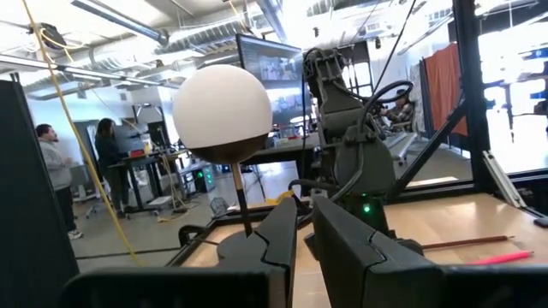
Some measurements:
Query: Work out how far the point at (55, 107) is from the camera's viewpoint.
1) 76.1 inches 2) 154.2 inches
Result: 2
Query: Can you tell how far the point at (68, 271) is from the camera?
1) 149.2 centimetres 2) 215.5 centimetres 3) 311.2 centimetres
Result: 2
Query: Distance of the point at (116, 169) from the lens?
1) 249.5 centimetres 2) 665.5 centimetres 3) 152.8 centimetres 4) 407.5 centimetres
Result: 4
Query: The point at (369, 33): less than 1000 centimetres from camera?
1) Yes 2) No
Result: 1
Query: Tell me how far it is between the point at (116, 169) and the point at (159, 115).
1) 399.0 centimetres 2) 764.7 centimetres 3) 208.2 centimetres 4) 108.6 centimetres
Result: 4
